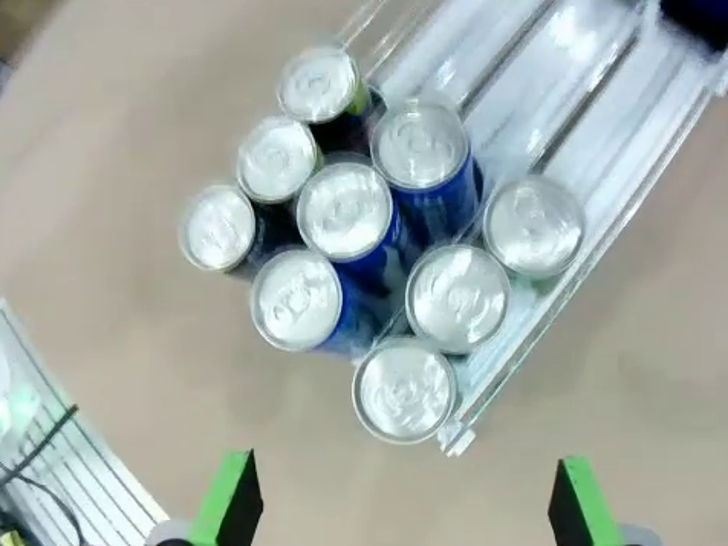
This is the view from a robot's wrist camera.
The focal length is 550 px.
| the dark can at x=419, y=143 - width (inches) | 2 |
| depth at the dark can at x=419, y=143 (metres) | 0.28 |
